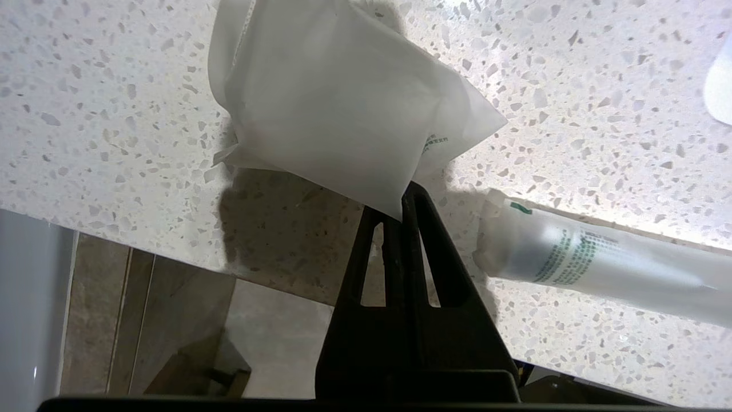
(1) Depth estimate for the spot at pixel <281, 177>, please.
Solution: 15.5cm.
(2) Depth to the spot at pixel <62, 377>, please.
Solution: 51.6cm.
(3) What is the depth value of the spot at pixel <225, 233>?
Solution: 16.3cm.
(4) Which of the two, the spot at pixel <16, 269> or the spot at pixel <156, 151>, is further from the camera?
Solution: The spot at pixel <16, 269>.
